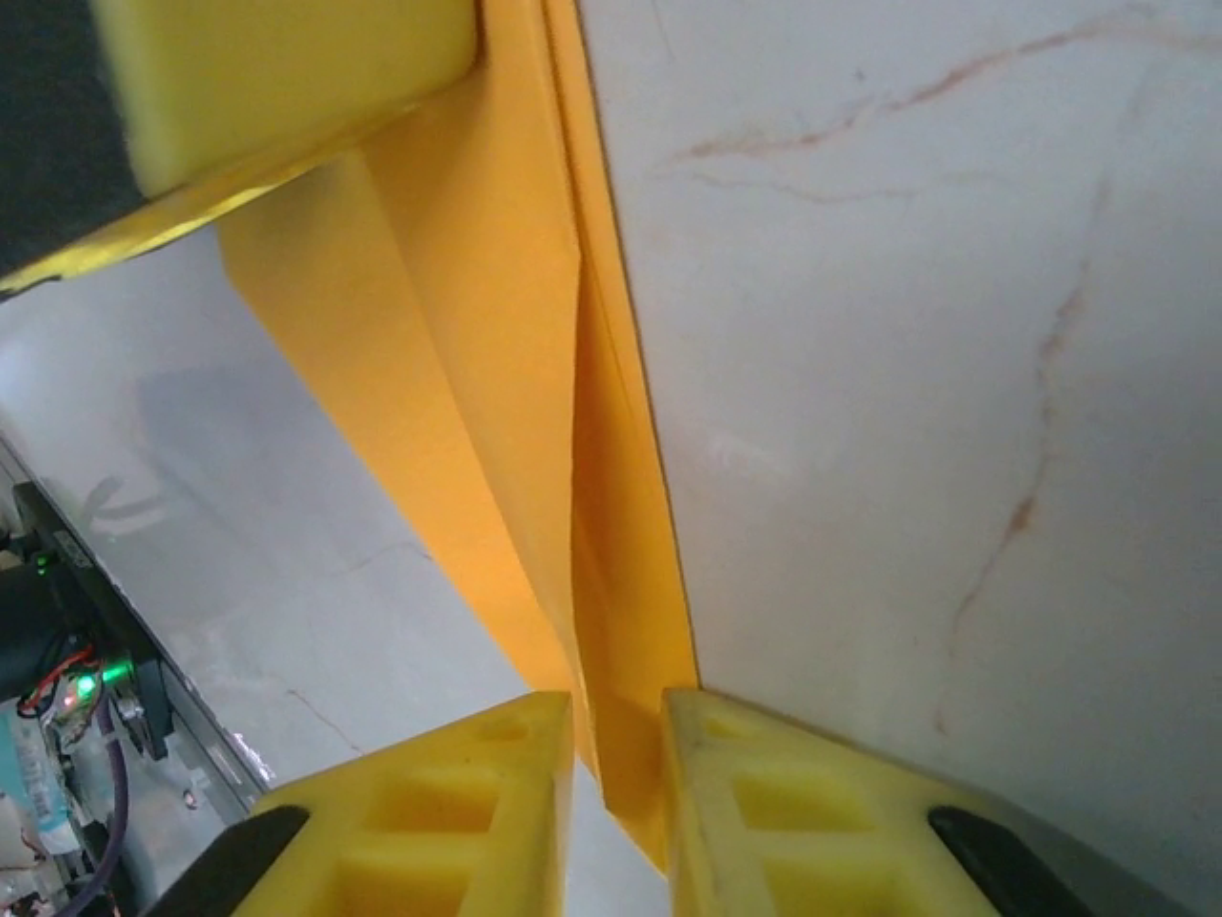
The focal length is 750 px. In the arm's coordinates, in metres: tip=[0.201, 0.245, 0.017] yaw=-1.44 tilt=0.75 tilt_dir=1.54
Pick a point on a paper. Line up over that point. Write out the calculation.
Paper: pixel (480, 383)
Going straight down, the gripper lands at: (631, 717)
Error right in the image ≈ -0.030 m
Error up in the image ≈ 0.037 m
Image right, in the arm's axes = (cos(yaw), sin(yaw)) = (cos(-1.44), sin(-1.44)) = (0.130, -0.991)
Image up, in the arm's axes = (-sin(yaw), cos(yaw)) = (0.991, 0.130)
Move = error right * image right + error up * image up = -0.030 * (0.130, -0.991) + 0.037 * (0.991, 0.130) = (0.033, 0.035) m
New position = tip + move = (0.201, 0.245) + (0.033, 0.035) = (0.234, 0.280) m
Distance to move = sqrt(0.033^2 + 0.035^2) = 0.048 m
Lined up to begin with (within 0.02 m)? 0.048 >= 0.02, so no
